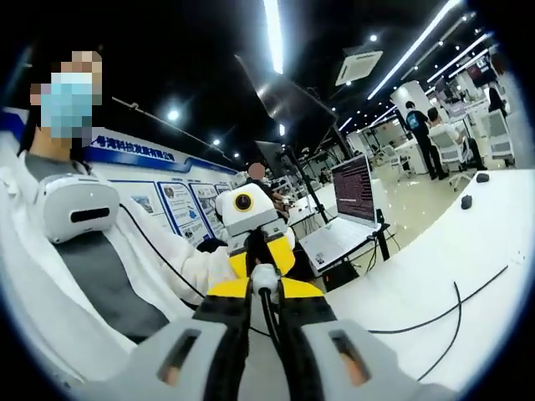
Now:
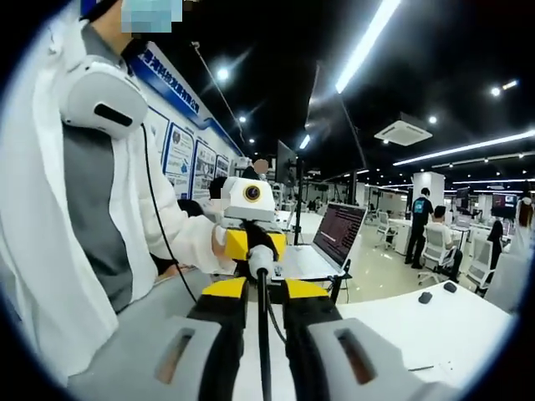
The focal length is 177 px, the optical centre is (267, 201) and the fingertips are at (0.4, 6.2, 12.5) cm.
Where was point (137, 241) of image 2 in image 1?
[171, 304]
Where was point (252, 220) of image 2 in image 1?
[257, 227]
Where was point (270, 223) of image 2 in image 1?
[276, 222]
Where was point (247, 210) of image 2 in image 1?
[247, 220]
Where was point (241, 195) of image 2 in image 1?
[234, 210]
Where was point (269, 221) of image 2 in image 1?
[273, 220]
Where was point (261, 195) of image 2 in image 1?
[252, 200]
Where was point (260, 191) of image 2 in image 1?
[249, 196]
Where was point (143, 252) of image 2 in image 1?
[182, 310]
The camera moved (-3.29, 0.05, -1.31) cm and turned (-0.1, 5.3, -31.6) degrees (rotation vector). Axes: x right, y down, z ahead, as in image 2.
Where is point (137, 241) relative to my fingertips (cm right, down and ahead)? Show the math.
Match in image 1: (171, 304)
Lens distortion: too large to triangulate
Estimated depth ≈ 22.7 cm
Right of the camera ≈ -21.5 cm
Down from the camera ≈ 6.6 cm
Offset = (right, down, depth) - fingertips = (-21.5, 6.6, 22.7) - (0.4, 6.2, 12.5) = (-21.9, 0.4, 10.2) cm
Is that point where the fingertips would close? no
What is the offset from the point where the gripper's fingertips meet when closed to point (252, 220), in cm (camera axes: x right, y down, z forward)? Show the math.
Match in image 1: (257, 227)
Lens distortion: small
Corrected for the turn = (257, 227) rotated by (0.1, -5.3, 31.6) degrees = (229, 213)
Parallax in x = 229 - 252 = -23 px
Pixels from centre = 229 - 267 = -38 px
Depth = (focal length * move right - pixels from centre * move ahead) / parallax = (177 * (-3.29) - (-38) * (-1.31)) / (-23) = (-582.33 - 49.78) / (-23) = -632.11 / (-23) = 27.5 cm
Right of the camera = (x - centre x) * depth / focal length = (252 - 267) * 27.5 / 177 = -2.3 cm
Down from the camera = (y - centre y) * depth / focal length = (220 - 201) * 27.5 / 177 = 3.0 cm
Offset = (right, down, depth) - fingertips = (-2.3, 3.0, 27.5) - (0.4, 6.2, 12.5) = (-2.7, -3.2, 15.0) cm
Is that point where the fingertips would close? no
